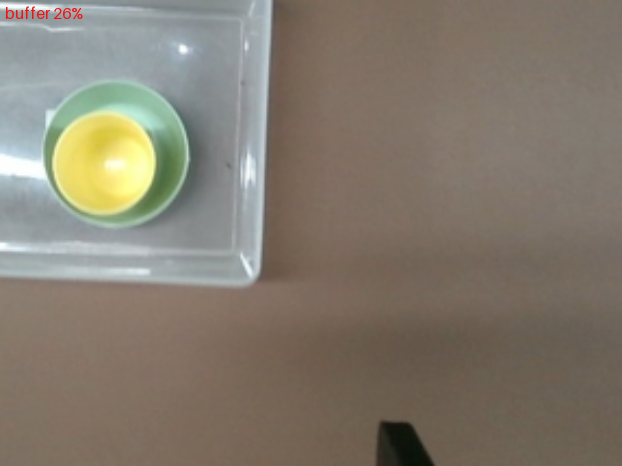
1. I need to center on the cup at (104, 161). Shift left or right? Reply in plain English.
The cup at (104, 161) is positioned to the gripper's left.
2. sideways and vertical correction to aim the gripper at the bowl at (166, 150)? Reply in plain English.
Lining the jaws up with the bowl at (166, 150) requires a translation of 40 millimeters to the left and 81 millimeters up.
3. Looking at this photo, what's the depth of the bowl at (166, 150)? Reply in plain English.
The bowl at (166, 150) lies at roughly 553 millimeters from the camera.
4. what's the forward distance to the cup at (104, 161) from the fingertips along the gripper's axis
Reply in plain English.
Depth-wise, along the approach, the cup at (104, 161) lies in front of the fingers by 350 millimeters.
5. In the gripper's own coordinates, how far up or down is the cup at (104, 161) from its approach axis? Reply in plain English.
In the end effector frame, the vertical misalignment between the approach axis and the cup at (104, 161) is 72 millimeters up.
